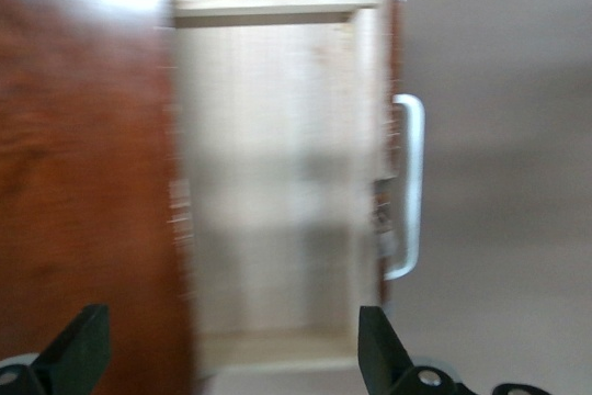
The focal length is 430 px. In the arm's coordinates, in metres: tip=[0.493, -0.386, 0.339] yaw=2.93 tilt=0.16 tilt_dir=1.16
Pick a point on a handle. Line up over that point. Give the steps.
Handle: at (413, 193)
Spot straight below the gripper: (258, 160)
Offset right in the picture: about 0.138 m
Offset up in the picture: about -0.030 m
Picture right, in the arm's axes = (cos(yaw), sin(yaw)) = (cos(2.93), sin(2.93)) = (-0.978, 0.210)
Picture up, in the arm's axes = (-sin(yaw), cos(yaw)) = (-0.210, -0.978)
Move = offset right * picture right + offset up * picture up = 0.138 * (-0.978, 0.210) + (-0.030) * (-0.210, -0.978) = (-0.129, 0.058) m
Goal = tip + move = (0.493, -0.386) + (-0.129, 0.058) = (0.364, -0.328) m
Distance to move = sqrt((-0.129)^2 + 0.058^2) = 0.141 m
Already lined up (within 0.02 m)? 0.141 >= 0.02, so no
